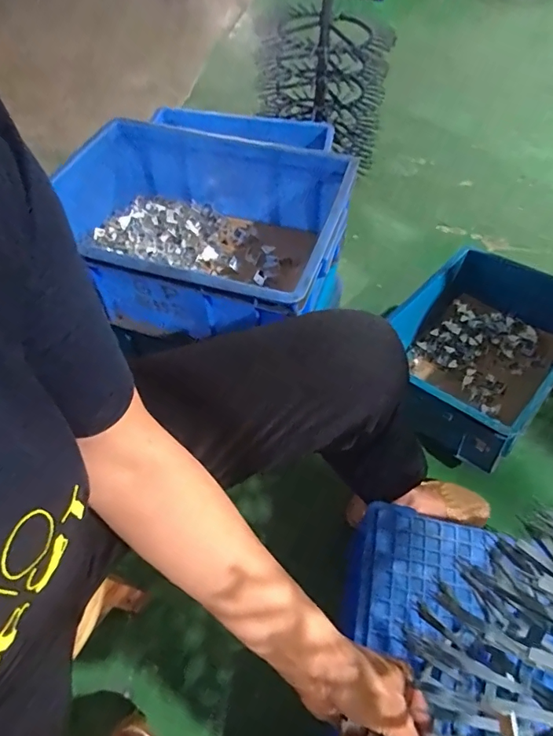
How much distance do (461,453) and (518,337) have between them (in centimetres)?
32.2

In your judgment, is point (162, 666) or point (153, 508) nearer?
point (153, 508)

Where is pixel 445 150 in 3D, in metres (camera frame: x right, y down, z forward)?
(0.587, -0.756, 1.591)

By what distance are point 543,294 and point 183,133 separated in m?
0.743

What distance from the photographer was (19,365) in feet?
0.788

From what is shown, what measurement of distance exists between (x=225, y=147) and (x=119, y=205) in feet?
0.662

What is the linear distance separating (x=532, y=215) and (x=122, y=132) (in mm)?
1141

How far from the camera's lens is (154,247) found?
73.9 centimetres

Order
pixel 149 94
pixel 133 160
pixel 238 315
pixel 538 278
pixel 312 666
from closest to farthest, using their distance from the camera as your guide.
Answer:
1. pixel 312 666
2. pixel 238 315
3. pixel 133 160
4. pixel 538 278
5. pixel 149 94

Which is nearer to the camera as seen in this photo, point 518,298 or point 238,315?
point 238,315

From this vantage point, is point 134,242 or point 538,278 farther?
point 538,278

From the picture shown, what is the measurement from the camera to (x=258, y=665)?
66.9cm

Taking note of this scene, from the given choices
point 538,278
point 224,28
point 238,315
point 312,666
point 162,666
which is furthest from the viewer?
point 224,28

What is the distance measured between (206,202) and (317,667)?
2.297 feet

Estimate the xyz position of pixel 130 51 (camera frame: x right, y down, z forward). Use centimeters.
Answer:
(-62.4, -135.0, 195.3)

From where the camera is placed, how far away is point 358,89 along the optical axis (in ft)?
3.805

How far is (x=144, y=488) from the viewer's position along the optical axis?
365 millimetres

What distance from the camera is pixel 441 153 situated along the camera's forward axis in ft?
5.164

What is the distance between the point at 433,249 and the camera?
121.8 cm

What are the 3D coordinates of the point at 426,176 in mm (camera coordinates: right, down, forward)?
(502, -641, 1529)

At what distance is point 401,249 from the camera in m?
1.243

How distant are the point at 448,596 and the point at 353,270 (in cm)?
95.2

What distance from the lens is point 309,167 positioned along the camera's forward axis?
69.5 cm
